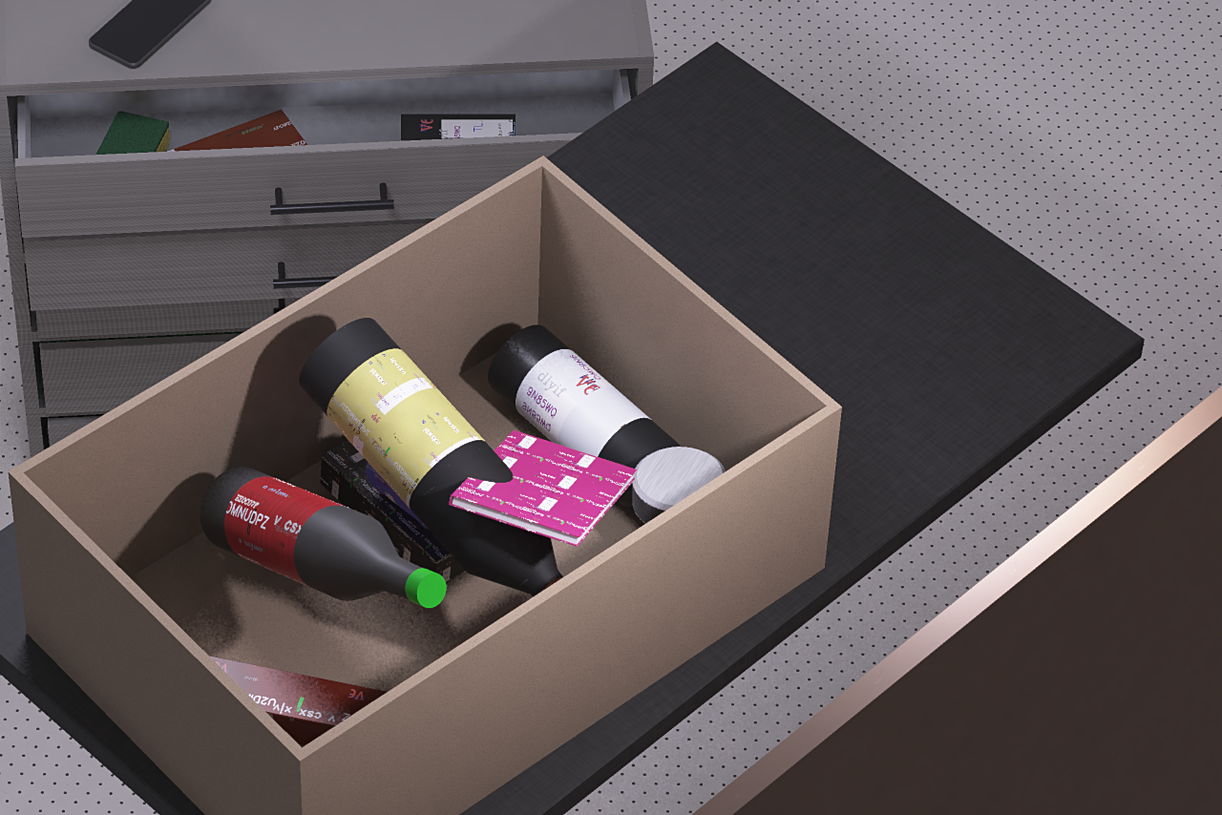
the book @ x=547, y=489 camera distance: 3.6 meters
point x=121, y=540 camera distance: 3.8 meters
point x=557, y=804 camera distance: 3.7 meters
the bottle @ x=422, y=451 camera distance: 3.6 meters
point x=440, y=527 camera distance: 3.6 meters
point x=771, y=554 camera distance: 3.8 meters
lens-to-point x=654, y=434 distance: 3.8 meters
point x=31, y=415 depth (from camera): 5.0 meters
